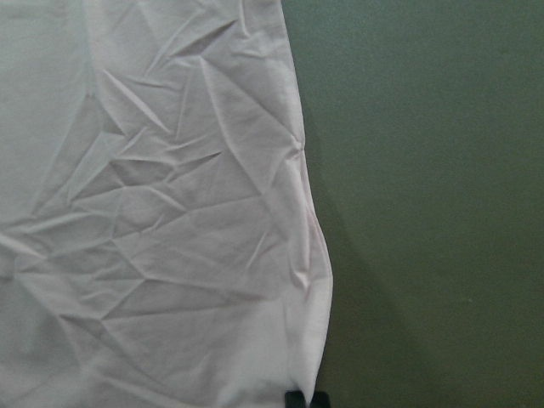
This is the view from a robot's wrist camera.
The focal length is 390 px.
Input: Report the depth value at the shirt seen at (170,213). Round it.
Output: Roughly 0.21 m.
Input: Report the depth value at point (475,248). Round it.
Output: Roughly 0.19 m.
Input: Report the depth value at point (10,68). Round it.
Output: Roughly 0.23 m.
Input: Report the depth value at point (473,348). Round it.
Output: Roughly 0.19 m.
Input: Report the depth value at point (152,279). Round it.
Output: Roughly 0.21 m.
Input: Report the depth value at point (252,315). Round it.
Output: Roughly 0.20 m.
